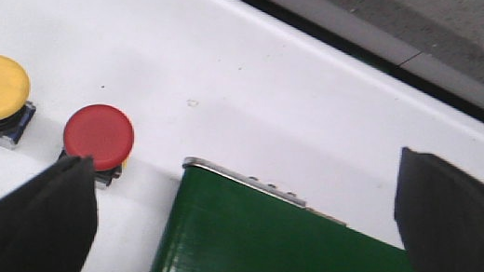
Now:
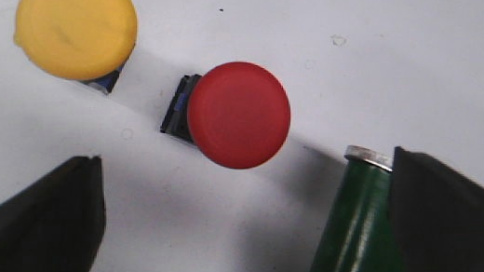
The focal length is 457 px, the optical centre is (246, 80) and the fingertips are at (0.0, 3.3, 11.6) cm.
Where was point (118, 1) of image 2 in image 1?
[17, 72]
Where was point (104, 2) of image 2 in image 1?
[8, 72]
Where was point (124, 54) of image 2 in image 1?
[20, 102]
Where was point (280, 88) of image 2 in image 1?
[126, 119]
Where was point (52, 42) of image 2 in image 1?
out of view
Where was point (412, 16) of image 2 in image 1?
[247, 84]
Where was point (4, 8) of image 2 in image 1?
out of view
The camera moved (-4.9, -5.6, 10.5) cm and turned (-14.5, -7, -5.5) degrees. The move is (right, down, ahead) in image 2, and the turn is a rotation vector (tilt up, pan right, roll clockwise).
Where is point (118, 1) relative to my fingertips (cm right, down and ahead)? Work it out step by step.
In image 1: (17, 72)
Lens distortion: small
With the camera's turn undone = (17, 72) rotated by (14.5, 7, 5.5) degrees = (83, -63)
Parallax in y = -63 - 1 = -64 px
Pixels from centre = -63 - 80 = -143 px
Depth = (focal length * move down - pixels from centre * move ahead) / parallax = (457 * (-5.6) - (-143) * 10.5) / (-64) = (-2559.2 - (-1501.5)) / (-64) = -1057.7 / (-64) = 16.5 cm
Right of the camera = (x - centre x) * depth / focal length = (118 - 246) * 16.5 / 457 = -4.6 cm
Down from the camera = (y - centre y) * depth / focal length = (1 - 80) * 16.5 / 457 = -2.9 cm
From the fingertips = (right, down, depth) - fingertips = (-4.6, -2.9, 16.5) - (0.0, 3.3, 11.6) = (-4.6, -6.2, 4.9) cm
Would closing now pinch that exact spot? no
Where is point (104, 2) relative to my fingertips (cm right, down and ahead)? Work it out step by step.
In image 1: (8, 72)
Lens distortion: small
With the camera's turn undone = (8, 72) rotated by (14.5, 7, 5.5) degrees = (74, -63)
Parallax in y = -63 - 2 = -65 px
Pixels from centre = -63 - 80 = -143 px
Depth = (focal length * move down - pixels from centre * move ahead) / parallax = (457 * (-5.6) - (-143) * 10.5) / (-65) = (-2559.2 - (-1501.5)) / (-65) = -1057.7 / (-65) = 16.3 cm
Right of the camera = (x - centre x) * depth / focal length = (104 - 246) * 16.3 / 457 = -5.1 cm
Down from the camera = (y - centre y) * depth / focal length = (2 - 80) * 16.3 / 457 = -2.8 cm
From the fingertips = (right, down, depth) - fingertips = (-5.1, -2.8, 16.3) - (0.0, 3.3, 11.6) = (-5.1, -6.1, 4.7) cm
Would closing now pinch that exact spot? no
